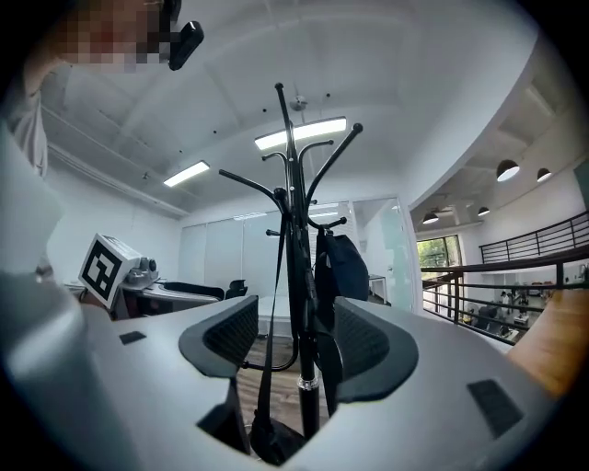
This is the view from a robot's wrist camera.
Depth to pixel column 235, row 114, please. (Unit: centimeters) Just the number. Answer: 157
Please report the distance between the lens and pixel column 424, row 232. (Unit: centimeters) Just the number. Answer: 338
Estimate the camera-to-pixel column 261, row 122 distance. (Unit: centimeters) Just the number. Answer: 176
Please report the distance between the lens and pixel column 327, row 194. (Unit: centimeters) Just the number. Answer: 225
